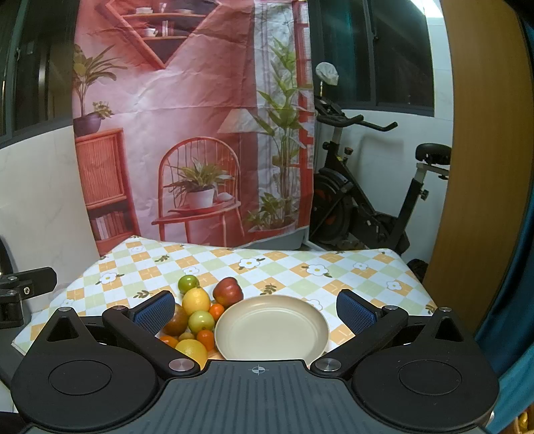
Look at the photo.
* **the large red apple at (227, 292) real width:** 2 in.
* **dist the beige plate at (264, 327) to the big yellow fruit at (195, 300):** 5 in.
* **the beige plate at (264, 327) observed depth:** 17 in.
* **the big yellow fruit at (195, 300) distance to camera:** 17 in.
